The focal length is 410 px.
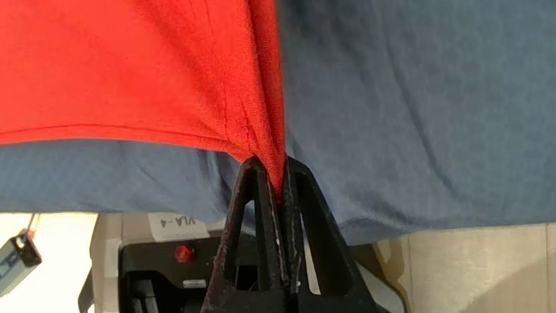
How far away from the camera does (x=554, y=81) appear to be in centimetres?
15.2

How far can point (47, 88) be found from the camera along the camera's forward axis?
0.647ft

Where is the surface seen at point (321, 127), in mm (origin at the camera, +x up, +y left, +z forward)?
(12, -18, 178)

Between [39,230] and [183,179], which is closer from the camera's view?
[183,179]

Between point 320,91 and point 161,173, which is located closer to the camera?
point 320,91

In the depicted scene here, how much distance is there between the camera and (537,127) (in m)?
0.161

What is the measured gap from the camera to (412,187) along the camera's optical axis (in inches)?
7.49

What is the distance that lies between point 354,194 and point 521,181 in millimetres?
68

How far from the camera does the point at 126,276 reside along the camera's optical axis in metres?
0.658

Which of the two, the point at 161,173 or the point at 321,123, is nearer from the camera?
the point at 321,123

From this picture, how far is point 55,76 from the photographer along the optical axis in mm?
193

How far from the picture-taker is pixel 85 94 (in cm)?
19.0

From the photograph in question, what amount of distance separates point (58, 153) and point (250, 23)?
0.185 meters

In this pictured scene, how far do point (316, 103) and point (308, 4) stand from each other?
3.8 centimetres

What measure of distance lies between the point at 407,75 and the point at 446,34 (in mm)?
19

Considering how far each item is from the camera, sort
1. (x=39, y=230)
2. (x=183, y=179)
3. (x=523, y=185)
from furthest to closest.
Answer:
(x=39, y=230) → (x=183, y=179) → (x=523, y=185)

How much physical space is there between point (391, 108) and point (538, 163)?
6.1 centimetres

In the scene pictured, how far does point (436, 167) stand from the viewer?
0.181m

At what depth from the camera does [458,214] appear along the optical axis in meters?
0.204

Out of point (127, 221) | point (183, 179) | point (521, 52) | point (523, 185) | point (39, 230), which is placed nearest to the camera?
point (521, 52)

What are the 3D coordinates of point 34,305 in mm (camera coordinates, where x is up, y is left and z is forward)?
(-436, 712, 1097)

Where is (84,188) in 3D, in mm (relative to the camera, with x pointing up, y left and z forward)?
(-22, 132, 265)
